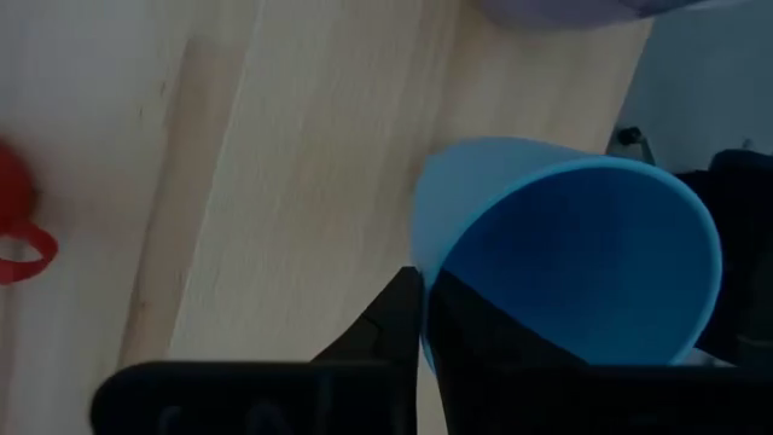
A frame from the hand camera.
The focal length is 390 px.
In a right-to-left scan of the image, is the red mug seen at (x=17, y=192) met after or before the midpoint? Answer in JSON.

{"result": "after"}

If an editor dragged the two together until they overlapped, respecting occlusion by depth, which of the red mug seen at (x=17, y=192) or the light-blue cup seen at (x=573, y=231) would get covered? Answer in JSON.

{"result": "the red mug"}

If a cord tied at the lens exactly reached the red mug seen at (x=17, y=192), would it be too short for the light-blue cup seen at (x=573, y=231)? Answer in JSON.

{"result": "no"}

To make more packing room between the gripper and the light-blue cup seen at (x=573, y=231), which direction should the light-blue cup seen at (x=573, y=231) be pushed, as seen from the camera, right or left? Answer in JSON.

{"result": "right"}

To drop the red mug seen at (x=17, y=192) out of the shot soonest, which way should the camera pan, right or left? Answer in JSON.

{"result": "right"}

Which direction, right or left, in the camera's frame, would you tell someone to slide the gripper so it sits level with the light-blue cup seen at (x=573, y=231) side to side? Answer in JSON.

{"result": "right"}

